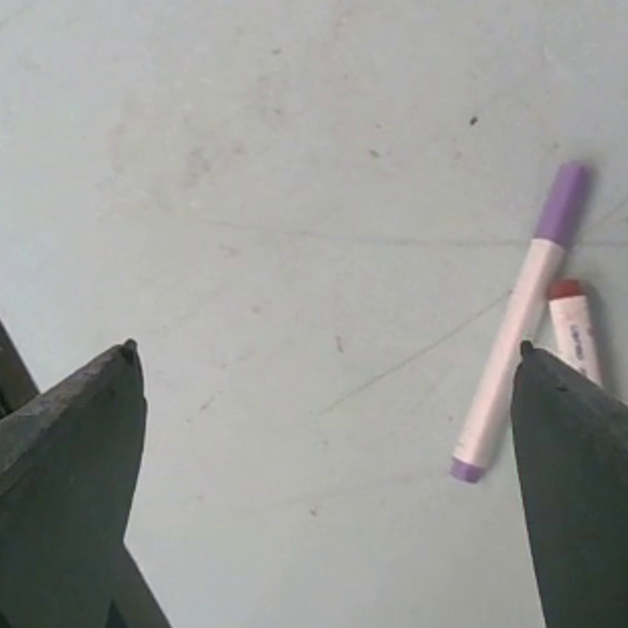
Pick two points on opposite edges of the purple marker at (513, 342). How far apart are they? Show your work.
Actual size ≈ 12.2 cm
Edges: (463, 480), (579, 165)
Size in the image = √((579 − 463)² + (480 − 165)²) = 336 px
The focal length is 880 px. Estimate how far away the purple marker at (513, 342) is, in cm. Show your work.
Distance from the camera = focal length × actual size ÷ size in the image = 880 × 12.2 ÷ 336 = 32.0 cm
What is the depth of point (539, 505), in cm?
12.8
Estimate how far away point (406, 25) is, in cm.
35.2
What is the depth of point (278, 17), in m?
0.363
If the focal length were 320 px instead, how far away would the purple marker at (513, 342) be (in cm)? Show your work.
Distance from the camera = focal length × actual size ÷ size in the image = 320 × 12.2 ÷ 336 = 11.6 cm
